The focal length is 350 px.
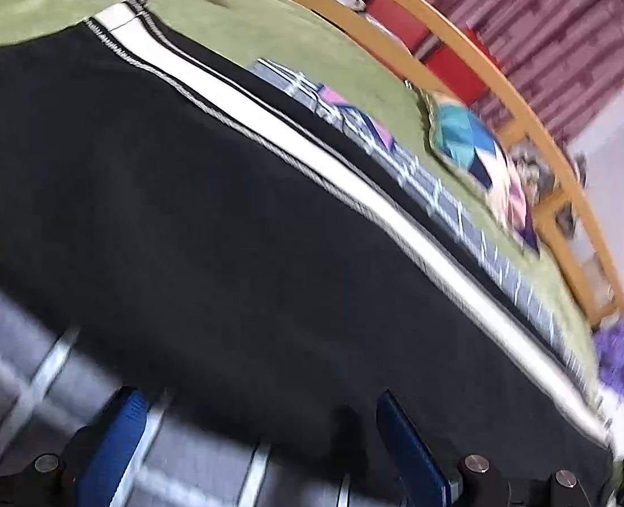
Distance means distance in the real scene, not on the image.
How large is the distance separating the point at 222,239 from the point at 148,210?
0.034 m

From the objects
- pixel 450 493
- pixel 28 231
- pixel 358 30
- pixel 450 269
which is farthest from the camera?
pixel 358 30

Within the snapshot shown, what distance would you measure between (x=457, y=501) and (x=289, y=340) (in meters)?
0.093

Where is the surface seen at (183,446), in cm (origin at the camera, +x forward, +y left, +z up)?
(9.4, 4.0, -6.2)

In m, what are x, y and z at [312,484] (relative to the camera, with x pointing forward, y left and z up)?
(0.113, -0.003, -0.088)

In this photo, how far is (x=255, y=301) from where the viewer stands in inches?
5.54

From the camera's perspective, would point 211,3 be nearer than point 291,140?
No

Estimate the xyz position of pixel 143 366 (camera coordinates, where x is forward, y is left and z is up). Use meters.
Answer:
(0.101, 0.055, -0.037)

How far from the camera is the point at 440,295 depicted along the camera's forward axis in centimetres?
24.8

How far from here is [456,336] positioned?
0.767 feet

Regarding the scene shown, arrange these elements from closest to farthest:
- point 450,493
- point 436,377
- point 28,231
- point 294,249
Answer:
1. point 450,493
2. point 28,231
3. point 294,249
4. point 436,377

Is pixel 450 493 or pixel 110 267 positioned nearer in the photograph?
pixel 450 493

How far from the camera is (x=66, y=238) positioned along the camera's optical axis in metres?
0.103

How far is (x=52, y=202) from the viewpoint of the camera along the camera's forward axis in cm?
10.5

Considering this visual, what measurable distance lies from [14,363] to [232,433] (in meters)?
0.078

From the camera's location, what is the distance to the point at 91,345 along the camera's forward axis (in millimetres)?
94

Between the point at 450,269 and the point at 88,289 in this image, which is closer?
the point at 88,289

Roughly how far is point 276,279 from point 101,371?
0.085 m

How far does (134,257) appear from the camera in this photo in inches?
4.56

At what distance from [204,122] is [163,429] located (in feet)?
0.530

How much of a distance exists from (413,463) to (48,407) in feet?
0.361

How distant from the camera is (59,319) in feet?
0.297

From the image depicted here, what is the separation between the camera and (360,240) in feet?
0.700
